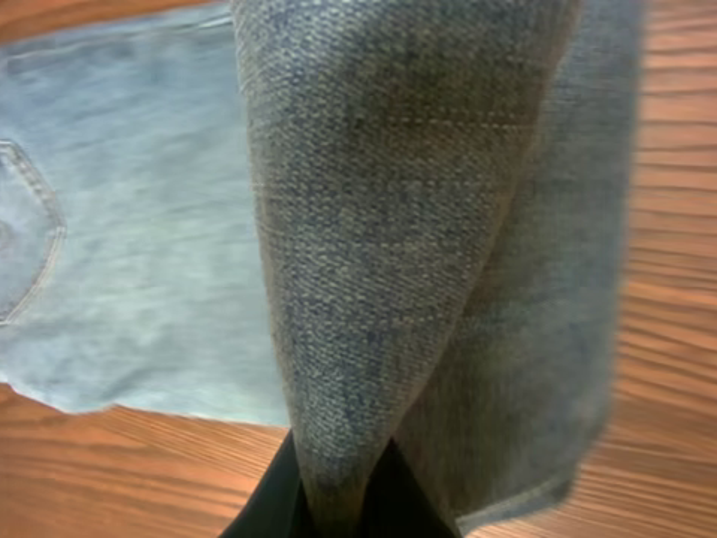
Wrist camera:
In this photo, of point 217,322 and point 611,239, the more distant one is point 217,322.
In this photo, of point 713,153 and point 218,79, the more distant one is point 218,79.
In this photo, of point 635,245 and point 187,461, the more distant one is point 187,461.
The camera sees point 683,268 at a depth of twenty-one centimetres.
